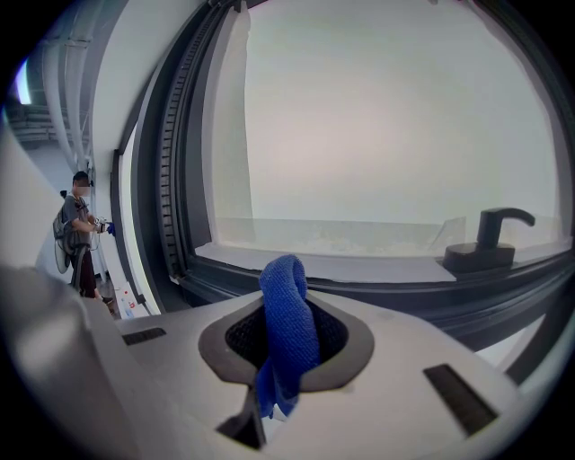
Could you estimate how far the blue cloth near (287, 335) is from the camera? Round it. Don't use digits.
Six centimetres.
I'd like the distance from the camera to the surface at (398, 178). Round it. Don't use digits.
Twelve centimetres.
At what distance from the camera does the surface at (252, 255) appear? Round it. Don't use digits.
Seventeen centimetres.
